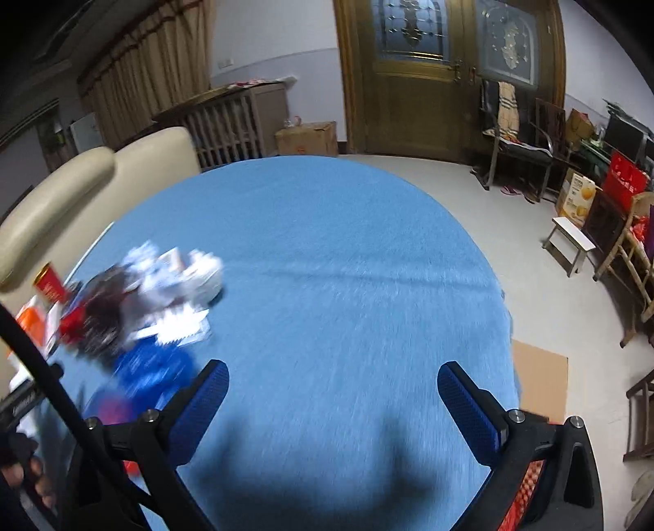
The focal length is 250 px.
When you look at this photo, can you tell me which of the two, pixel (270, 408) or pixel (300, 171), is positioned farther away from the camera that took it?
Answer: pixel (300, 171)
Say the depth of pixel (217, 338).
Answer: 21.7 centimetres
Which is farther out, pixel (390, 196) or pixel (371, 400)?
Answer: pixel (390, 196)
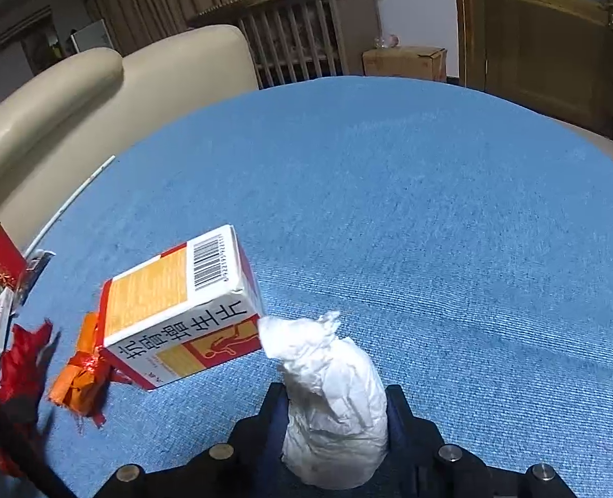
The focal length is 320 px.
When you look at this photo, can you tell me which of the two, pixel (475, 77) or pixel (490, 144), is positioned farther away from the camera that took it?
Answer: pixel (475, 77)
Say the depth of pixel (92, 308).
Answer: 21.7 centimetres
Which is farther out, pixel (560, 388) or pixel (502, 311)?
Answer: pixel (502, 311)
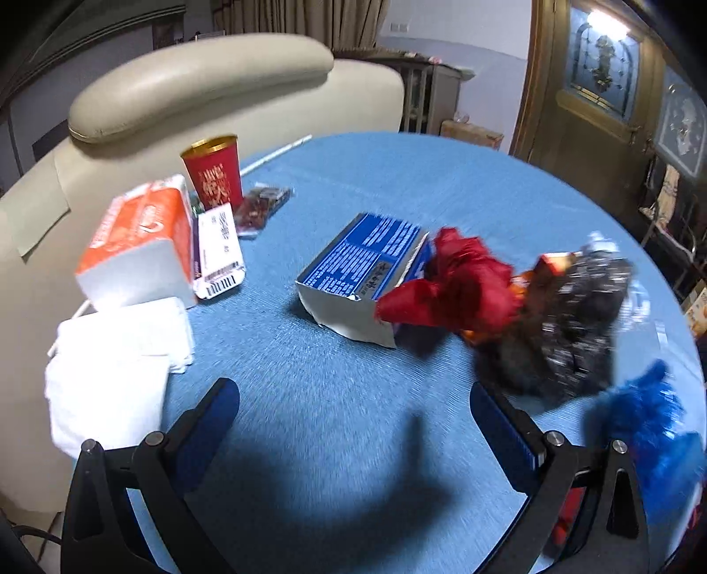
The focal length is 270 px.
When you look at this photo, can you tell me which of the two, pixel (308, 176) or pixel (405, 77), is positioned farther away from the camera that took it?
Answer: pixel (405, 77)
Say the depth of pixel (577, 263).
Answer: 12.1 centimetres
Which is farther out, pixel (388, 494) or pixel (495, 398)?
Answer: pixel (388, 494)
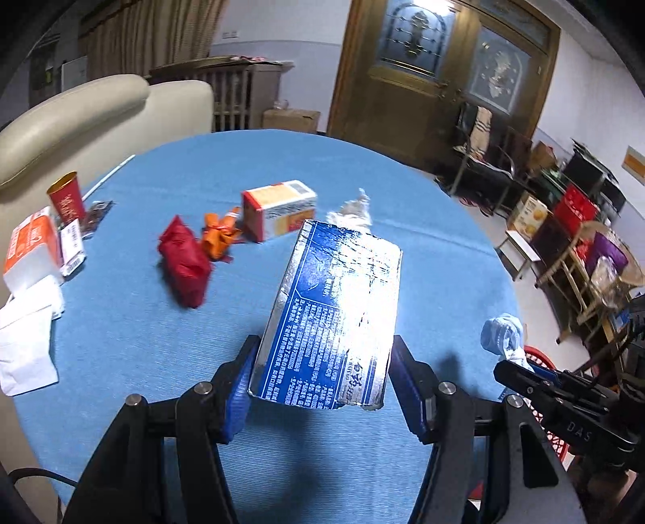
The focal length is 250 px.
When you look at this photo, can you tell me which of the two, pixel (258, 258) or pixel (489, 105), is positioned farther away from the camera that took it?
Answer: pixel (489, 105)
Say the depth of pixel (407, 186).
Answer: 48.1 centimetres
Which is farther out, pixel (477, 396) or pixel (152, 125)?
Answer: pixel (152, 125)
